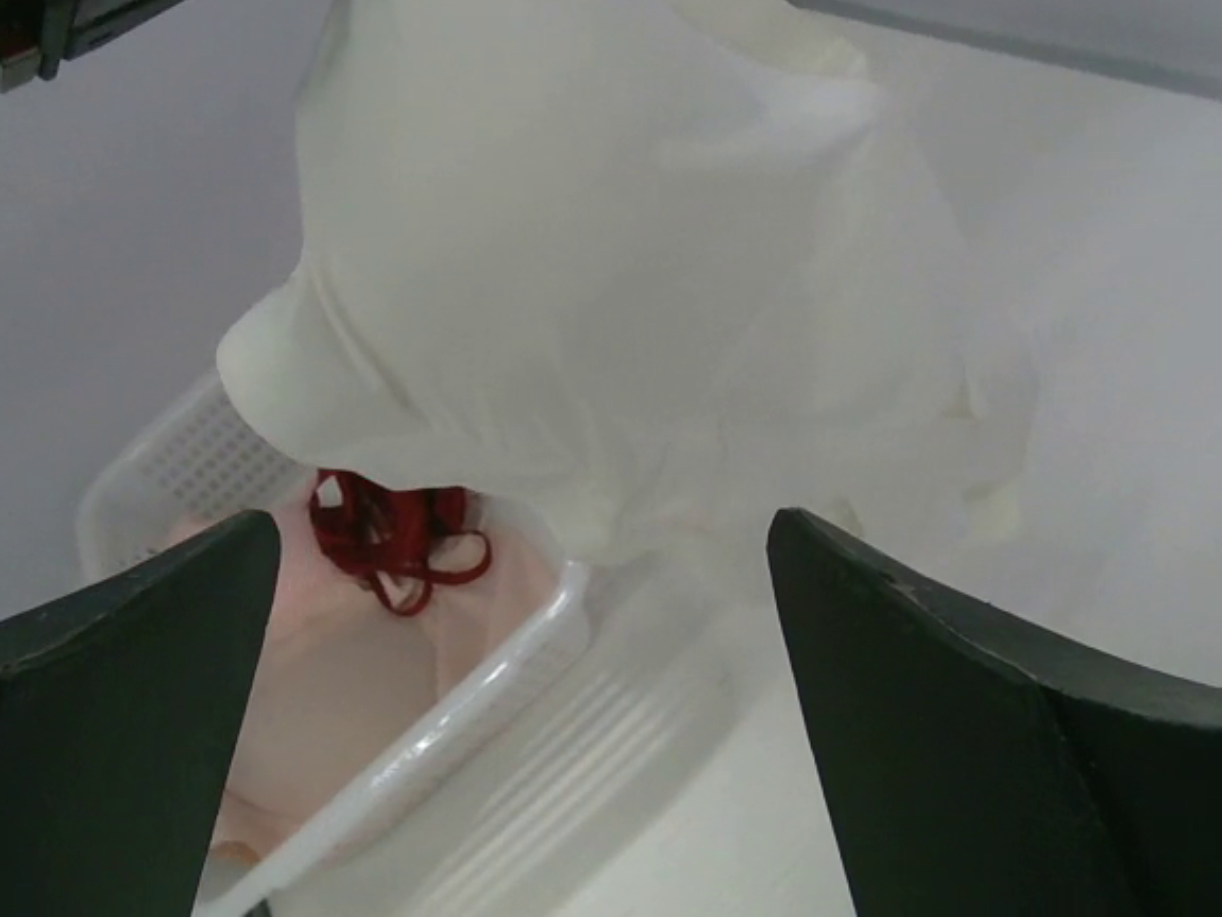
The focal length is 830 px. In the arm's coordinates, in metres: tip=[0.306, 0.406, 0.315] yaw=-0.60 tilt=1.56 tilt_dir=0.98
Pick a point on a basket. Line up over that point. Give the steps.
Basket: pixel (435, 727)
Going straight down, the gripper lands at: (827, 853)
Error right in the picture ≈ -0.138 m
Error up in the picture ≈ 0.044 m
Picture right, in the arm's axes = (cos(yaw), sin(yaw)) = (cos(-0.60), sin(-0.60)) = (0.825, -0.565)
Picture up, in the arm's axes = (-sin(yaw), cos(yaw)) = (0.565, 0.825)
Move = error right × picture right + error up × picture up = -0.138 × (0.825, -0.565) + 0.044 × (0.565, 0.825) = (-0.089, 0.114) m
New position = tip + move = (0.306, 0.406) + (-0.089, 0.114) = (0.217, 0.520) m
Distance to move = √((-0.089)² + 0.114²) = 0.145 m
Lined up to begin with (within 0.02 m)? 0.145 ≥ 0.02, so no
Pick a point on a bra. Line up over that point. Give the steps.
Bra: pixel (404, 523)
Going straight down, the gripper lands at: (827, 853)
Error right in the picture ≈ -0.204 m
Error up in the picture ≈ 0.191 m
Picture right, in the arm's axes = (cos(yaw), sin(yaw)) = (cos(-0.60), sin(-0.60)) = (0.825, -0.565)
Picture up, in the arm's axes = (-sin(yaw), cos(yaw)) = (0.565, 0.825)
Move = error right × picture right + error up × picture up = -0.204 × (0.825, -0.565) + 0.191 × (0.565, 0.825) = (-0.060, 0.273) m
New position = tip + move = (0.306, 0.406) + (-0.060, 0.273) = (0.246, 0.679) m
Distance to move = √((-0.060)² + 0.273²) = 0.280 m
Lined up to begin with (within 0.02 m)? 0.280 ≥ 0.02, so no
